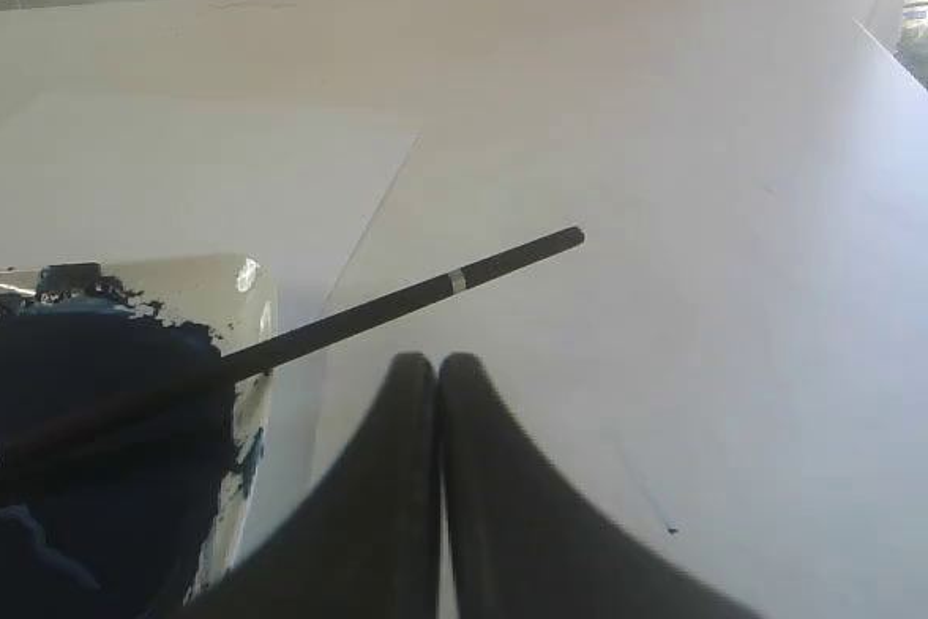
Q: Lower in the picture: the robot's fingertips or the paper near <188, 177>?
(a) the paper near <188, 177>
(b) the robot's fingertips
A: (b)
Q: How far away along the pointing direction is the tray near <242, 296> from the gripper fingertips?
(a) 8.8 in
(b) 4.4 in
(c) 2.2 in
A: (a)
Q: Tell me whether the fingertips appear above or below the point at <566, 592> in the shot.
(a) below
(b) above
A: (b)
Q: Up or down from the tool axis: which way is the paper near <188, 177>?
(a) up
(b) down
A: (b)
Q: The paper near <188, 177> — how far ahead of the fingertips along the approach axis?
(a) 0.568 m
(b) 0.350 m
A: (b)
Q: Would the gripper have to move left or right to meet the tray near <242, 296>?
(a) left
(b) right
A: (a)
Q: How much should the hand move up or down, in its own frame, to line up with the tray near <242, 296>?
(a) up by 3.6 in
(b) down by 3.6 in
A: (b)
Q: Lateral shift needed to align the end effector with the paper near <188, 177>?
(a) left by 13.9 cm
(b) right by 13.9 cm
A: (a)
